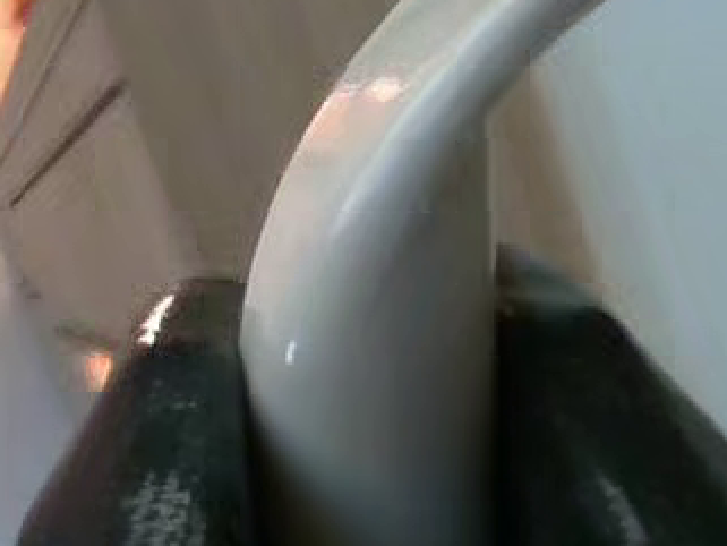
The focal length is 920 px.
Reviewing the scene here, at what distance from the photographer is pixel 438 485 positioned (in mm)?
67

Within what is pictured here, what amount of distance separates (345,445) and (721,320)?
912mm

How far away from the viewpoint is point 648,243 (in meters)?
0.957

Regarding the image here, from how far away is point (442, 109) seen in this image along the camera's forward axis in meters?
0.066

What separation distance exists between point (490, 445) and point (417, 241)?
17 mm

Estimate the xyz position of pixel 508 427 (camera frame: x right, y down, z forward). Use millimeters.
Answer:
(10, 11, 67)

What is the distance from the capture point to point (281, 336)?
6.6 cm

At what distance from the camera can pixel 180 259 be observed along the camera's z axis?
861mm

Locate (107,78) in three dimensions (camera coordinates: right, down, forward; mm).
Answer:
(-251, -192, 882)

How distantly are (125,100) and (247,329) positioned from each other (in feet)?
2.722

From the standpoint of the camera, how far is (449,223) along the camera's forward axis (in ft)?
0.212

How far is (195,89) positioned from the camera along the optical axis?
871 mm

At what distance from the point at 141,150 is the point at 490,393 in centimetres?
83.6

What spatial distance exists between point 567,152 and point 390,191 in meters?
0.977

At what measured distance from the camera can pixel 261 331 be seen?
68 millimetres

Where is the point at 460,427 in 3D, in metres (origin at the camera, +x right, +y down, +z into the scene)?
(0.007, 0.011, 0.067)

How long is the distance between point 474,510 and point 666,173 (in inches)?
34.91

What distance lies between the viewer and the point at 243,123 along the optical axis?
88.4 cm
